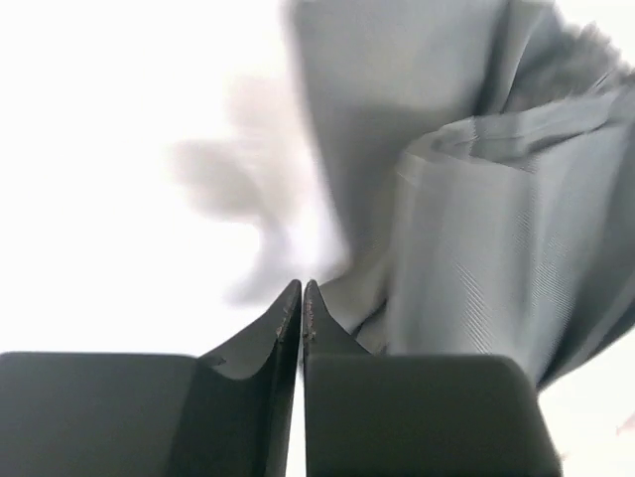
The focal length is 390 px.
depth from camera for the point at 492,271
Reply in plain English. I'd say 12.7 centimetres.
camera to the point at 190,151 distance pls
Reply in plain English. Looks like 14.0 centimetres.
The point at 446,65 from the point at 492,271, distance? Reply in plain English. approx 8.6 centimetres
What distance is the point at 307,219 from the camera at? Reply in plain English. It's roughly 17.6 centimetres from the lens.
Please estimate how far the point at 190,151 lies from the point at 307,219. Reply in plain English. Looks like 5.9 centimetres.
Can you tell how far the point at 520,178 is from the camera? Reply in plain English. About 12.1 centimetres.
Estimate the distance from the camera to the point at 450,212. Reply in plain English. Around 12.4 centimetres.
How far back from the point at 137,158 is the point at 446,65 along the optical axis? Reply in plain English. 2.3 centimetres.
